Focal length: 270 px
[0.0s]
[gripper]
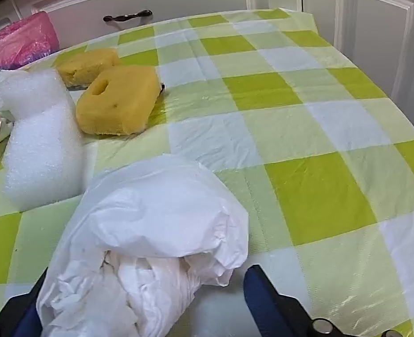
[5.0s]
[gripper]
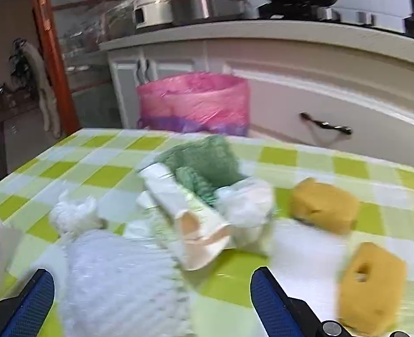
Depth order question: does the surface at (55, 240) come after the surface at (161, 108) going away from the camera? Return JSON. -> {"result": false}
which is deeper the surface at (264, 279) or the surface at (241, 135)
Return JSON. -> {"result": "surface at (241, 135)"}
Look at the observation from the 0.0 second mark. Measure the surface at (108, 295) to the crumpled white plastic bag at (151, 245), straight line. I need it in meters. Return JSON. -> {"result_m": 0.022}
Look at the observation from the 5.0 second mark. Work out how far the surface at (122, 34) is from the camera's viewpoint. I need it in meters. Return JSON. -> {"result_m": 1.444}
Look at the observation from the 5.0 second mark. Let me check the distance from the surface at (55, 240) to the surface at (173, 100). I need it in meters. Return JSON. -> {"result_m": 0.322}
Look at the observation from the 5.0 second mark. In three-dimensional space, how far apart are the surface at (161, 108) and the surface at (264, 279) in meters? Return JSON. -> {"result_m": 0.443}
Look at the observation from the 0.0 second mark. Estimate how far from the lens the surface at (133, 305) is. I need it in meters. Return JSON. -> {"result_m": 0.078}
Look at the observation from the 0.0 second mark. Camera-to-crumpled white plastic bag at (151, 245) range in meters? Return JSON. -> {"result_m": 0.082}
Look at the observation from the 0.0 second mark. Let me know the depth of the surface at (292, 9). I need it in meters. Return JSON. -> {"result_m": 0.416}
